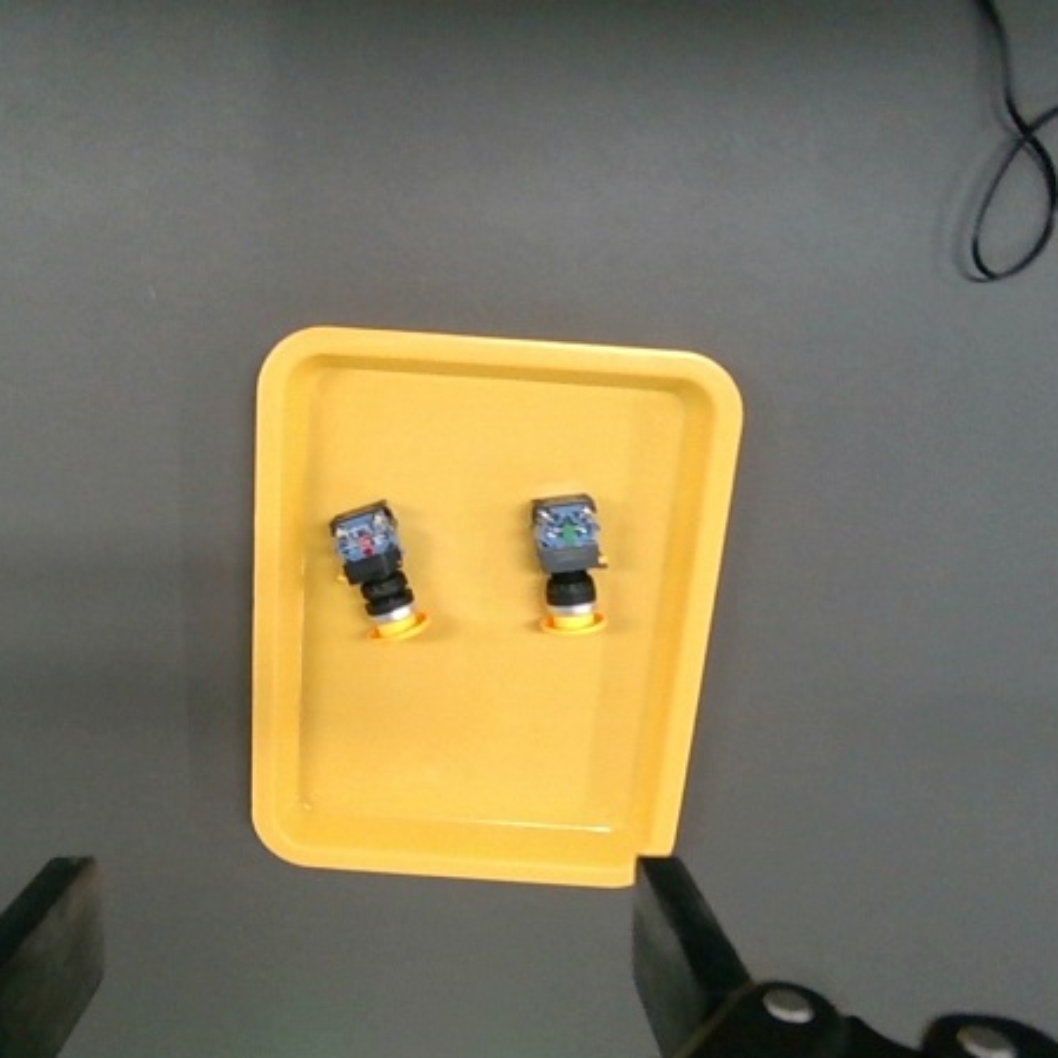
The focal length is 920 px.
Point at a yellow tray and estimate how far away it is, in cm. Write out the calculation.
Position in the image: (488, 748)
Edges: (256, 592), (708, 623)
Size in pixels = √((708 - 256)² + (623 - 592)²) = 453 px
Real size ≈ 26.3 cm
Depth = focal length · real size / size in pixels = 920 · 26.3 / 453 = 53.4 cm
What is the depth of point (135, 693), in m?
0.582
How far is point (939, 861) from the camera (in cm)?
59.6
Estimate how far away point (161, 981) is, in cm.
64.2
